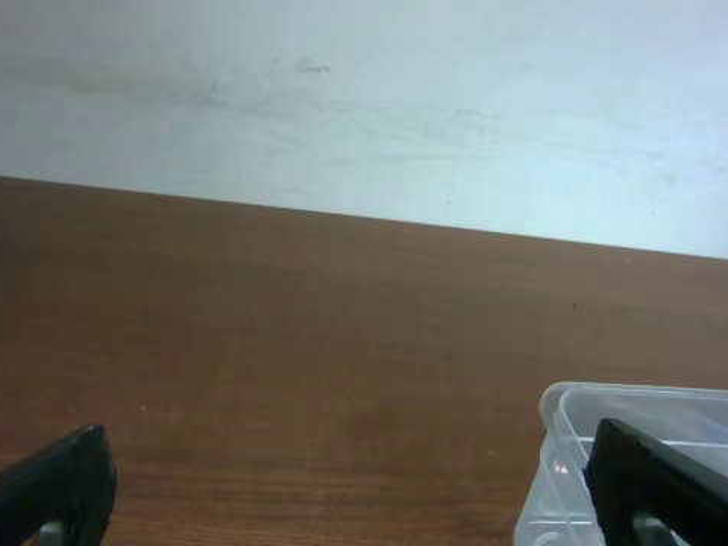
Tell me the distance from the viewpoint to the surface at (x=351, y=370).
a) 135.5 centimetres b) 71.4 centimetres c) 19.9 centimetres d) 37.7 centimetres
d) 37.7 centimetres
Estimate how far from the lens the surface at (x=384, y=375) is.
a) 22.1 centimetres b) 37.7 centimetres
b) 37.7 centimetres
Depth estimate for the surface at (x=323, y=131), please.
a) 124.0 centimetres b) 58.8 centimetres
b) 58.8 centimetres
